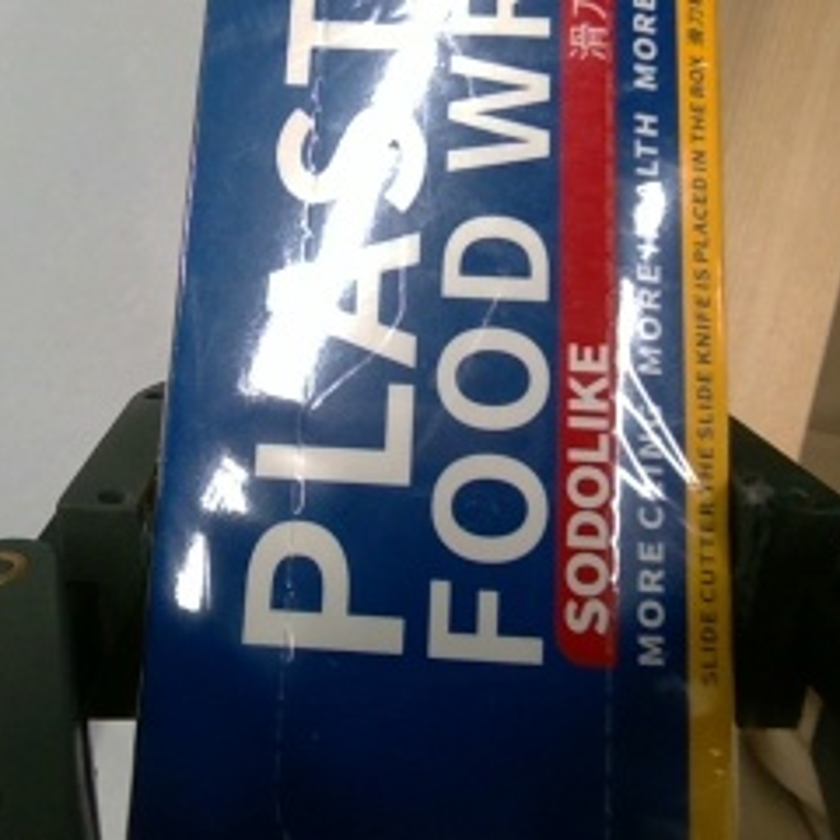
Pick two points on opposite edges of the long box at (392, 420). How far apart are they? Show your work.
True span ~ 5.4 cm
Edges: (162, 420), (729, 420)
Span in the image = 729 - 162 = 567 px
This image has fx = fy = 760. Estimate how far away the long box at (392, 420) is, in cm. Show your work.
Distance from the camera = focal length * true span / span in the image = 760 * 5.4 / 567 = 7.2 cm
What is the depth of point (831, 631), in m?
0.069
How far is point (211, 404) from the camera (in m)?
0.074
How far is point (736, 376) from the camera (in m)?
0.234
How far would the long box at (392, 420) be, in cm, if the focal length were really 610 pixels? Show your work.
Distance from the camera = focal length * true span / span in the image = 610 * 5.4 / 567 = 5.8 cm
